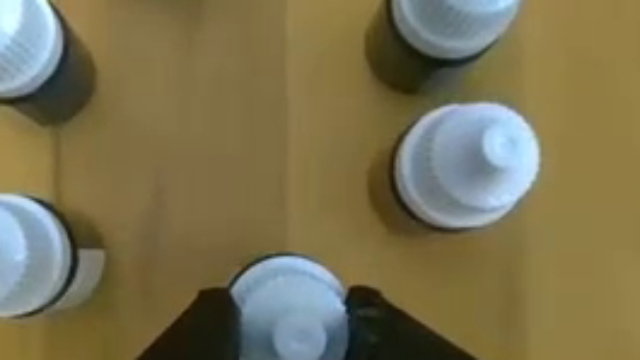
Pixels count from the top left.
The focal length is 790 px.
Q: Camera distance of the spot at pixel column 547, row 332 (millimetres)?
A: The depth of the spot at pixel column 547, row 332 is 148 mm.
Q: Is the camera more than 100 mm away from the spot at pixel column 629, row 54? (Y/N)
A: Y
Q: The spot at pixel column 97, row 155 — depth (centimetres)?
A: In camera coordinates, the spot at pixel column 97, row 155 has a depth of 14.3 cm.
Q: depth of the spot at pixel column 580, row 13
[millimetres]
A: From where the picture was taken, the spot at pixel column 580, row 13 is about 156 mm away.
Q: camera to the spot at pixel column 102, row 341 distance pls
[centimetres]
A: Seen from the camera, the spot at pixel column 102, row 341 lies at a depth of 13.9 cm.
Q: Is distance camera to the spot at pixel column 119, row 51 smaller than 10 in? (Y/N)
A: Y
